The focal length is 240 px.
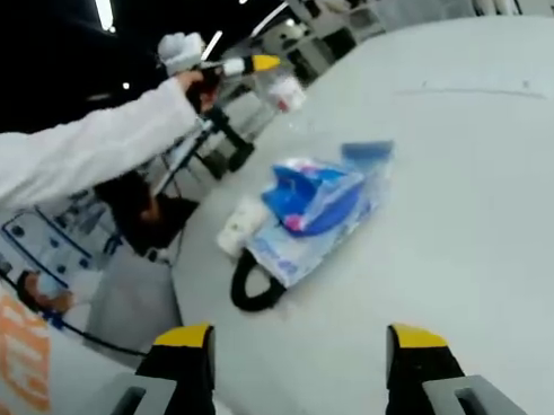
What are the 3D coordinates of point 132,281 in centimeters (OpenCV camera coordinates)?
(-32.2, 15.7, 44.2)

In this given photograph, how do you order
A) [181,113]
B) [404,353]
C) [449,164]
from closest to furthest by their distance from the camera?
[404,353] → [449,164] → [181,113]

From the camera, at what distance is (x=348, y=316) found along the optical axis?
7.56 inches

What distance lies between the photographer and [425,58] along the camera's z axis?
0.403m

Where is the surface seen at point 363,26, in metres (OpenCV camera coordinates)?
(0.937, -2.111, 2.039)

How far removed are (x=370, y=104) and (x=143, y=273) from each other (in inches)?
24.10

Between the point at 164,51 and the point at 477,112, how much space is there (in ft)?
1.567

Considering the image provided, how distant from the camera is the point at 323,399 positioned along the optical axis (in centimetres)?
15.0

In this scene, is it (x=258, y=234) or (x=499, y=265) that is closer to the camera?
(x=499, y=265)

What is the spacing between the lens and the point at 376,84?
463mm

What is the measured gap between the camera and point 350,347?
0.170 m

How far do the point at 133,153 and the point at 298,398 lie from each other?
388 mm

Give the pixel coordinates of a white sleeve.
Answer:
(68, 153)

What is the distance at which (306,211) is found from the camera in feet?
0.835

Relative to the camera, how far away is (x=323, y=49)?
10.690 feet

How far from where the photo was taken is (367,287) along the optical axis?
0.199 m

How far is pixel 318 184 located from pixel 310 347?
0.172m

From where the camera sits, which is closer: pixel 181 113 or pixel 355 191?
pixel 355 191
